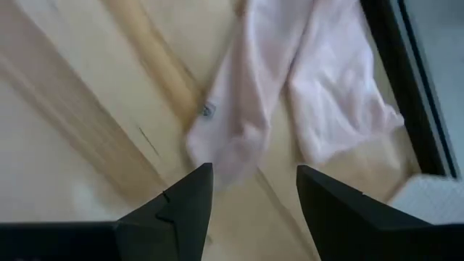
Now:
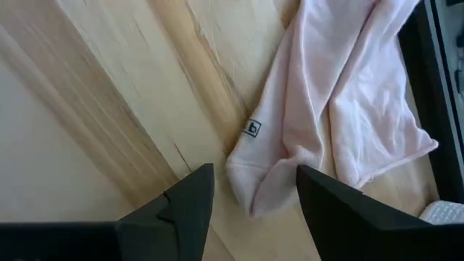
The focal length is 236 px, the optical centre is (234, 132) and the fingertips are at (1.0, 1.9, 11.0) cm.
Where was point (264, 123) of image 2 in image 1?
[218, 105]
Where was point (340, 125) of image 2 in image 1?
[299, 105]
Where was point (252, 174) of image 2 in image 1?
[210, 151]
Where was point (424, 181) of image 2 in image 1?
[403, 156]
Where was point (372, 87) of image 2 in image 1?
[334, 66]
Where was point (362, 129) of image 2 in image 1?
[325, 108]
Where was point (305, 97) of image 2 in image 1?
[253, 83]
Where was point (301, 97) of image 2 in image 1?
[250, 83]
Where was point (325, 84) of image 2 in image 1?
[278, 68]
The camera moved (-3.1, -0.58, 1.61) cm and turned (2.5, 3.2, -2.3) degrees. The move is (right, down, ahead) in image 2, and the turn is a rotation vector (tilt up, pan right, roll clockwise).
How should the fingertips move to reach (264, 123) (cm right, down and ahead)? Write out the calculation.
Match in image 1: (218, 105)
Lens distortion: small
Without the rotation = (218, 105) rotated by (-2.5, -3.2, 2.3) degrees = (206, 114)
Parallax in x = 206 − 264 = -58 px
Pixels from centre = 206 − 234 = -28 px
Depth = (focal length × move right − pixels from centre × move ahead) ÷ parallax = (236 × (-3.1) − (-28) × 1.61) ÷ (-58) = (-731.6 − (-45.08)) ÷ (-58) = -686.52 ÷ (-58) = 11.8 cm
Right of the camera = (x − centre x) × depth ÷ focal length = (264 − 234) × 11.8 ÷ 236 = 1.5 cm
Down from the camera = (y − centre y) × depth ÷ focal length = (123 − 132) × 11.8 ÷ 236 = -0.5 cm
From the fingertips = (right, down, depth) − fingertips = (1.5, -0.5, 11.8) − (1.0, 1.9, 11.0) = (0.5, -2.4, 0.8) cm
Would closing now pinch that exact spot? no
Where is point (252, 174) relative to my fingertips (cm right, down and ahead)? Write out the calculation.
Match in image 1: (210, 151)
Lens distortion: small
Without the rotation = (210, 151) rotated by (-2.5, -3.2, 2.3) degrees = (195, 160)
Parallax in x = 195 − 252 = -57 px
Pixels from centre = 195 − 234 = -39 px
Depth = (focal length × move right − pixels from centre × move ahead) ÷ parallax = (236 × (-3.1) − (-39) × 1.61) ÷ (-57) = (-731.6 − (-62.79)) ÷ (-57) = -668.81 ÷ (-57) = 11.7 cm
Right of the camera = (x − centre x) × depth ÷ focal length = (252 − 234) × 11.7 ÷ 236 = 0.9 cm
Down from the camera = (y − centre y) × depth ÷ focal length = (174 − 132) × 11.7 ÷ 236 = 2.1 cm
From the fingertips = (right, down, depth) − fingertips = (0.9, 2.1, 11.7) − (1.0, 1.9, 11.0) = (-0.1, 0.2, 0.7) cm
Would closing now pinch that exact spot? maybe
